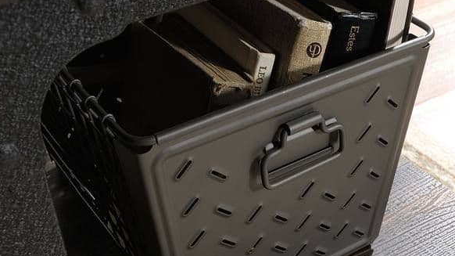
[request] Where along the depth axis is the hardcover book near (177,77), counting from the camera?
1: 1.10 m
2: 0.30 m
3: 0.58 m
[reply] 1
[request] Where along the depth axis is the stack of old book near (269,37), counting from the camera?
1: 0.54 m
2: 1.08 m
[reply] 2
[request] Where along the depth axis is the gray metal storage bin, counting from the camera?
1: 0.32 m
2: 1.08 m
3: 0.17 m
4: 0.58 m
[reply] 2
